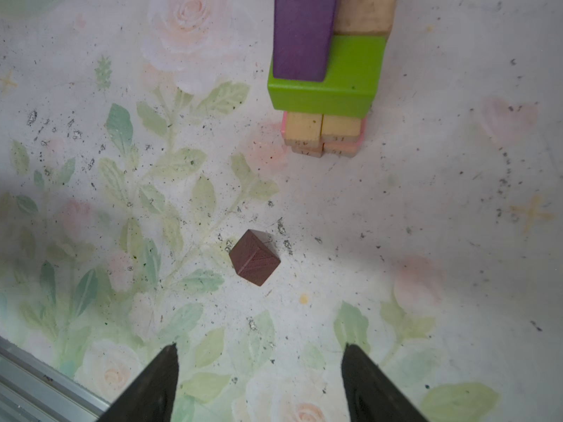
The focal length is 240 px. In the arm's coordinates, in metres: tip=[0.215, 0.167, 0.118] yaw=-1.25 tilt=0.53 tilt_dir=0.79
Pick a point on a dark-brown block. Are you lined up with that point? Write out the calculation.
Dark-brown block: at (256, 261)
Going straight down, the gripper lands at: (292, 285)
Gap right in the image ≈ -0.028 m
Gap up in the image ≈ 0.021 m
Image right, in the arm's axes = (cos(yaw), sin(yaw)) = (cos(-1.25), sin(-1.25)) = (0.315, -0.949)
Image up, in the arm's axes = (-sin(yaw), cos(yaw)) = (0.949, 0.315)
Move = gap right · image right + gap up · image up = -0.028 · (0.315, -0.949) + 0.021 · (0.949, 0.315) = (0.011, 0.033) m
Target = tip + move = (0.215, 0.167) + (0.011, 0.033) = (0.226, 0.200) m
Length of the move = √(0.011² + 0.033²) = 0.035 m
Lined up (within 0.02 m)? 0.035 ≥ 0.02, so no
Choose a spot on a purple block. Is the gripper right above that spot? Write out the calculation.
Purple block: at (303, 18)
Going straight down, the gripper lands at: (292, 285)
Gap right in the image ≈ 0.017 m
Gap up in the image ≈ 0.142 m
Image right, in the arm's axes = (cos(yaw), sin(yaw)) = (cos(-1.25), sin(-1.25)) = (0.315, -0.949)
Image up, in the arm's axes = (-sin(yaw), cos(yaw)) = (0.949, 0.315)
Move = gap right · image right + gap up · image up = 0.017 · (0.315, -0.949) + 0.142 · (0.949, 0.315) = (0.140, 0.029) m
Target = tip + move = (0.215, 0.167) + (0.140, 0.029) = (0.355, 0.196) m
Length of the move = √(0.140² + 0.029²) = 0.143 m
Lined up (within 0.02 m)? 0.143 ≥ 0.02, so no
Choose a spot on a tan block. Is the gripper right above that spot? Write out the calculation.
Tan block: at (303, 123)
Going straight down, the gripper lands at: (292, 285)
Gap right in the image ≈ 0.013 m
Gap up in the image ≈ 0.114 m
Image right, in the arm's axes = (cos(yaw), sin(yaw)) = (cos(-1.25), sin(-1.25)) = (0.315, -0.949)
Image up, in the arm's axes = (-sin(yaw), cos(yaw)) = (0.949, 0.315)
Move = gap right · image right + gap up · image up = 0.013 · (0.315, -0.949) + 0.114 · (0.949, 0.315) = (0.112, 0.024) m
Target = tip + move = (0.215, 0.167) + (0.112, 0.024) = (0.327, 0.191) m
Length of the move = √(0.112² + 0.024²) = 0.115 m
Lined up (within 0.02 m)? 0.115 ≥ 0.02, so no
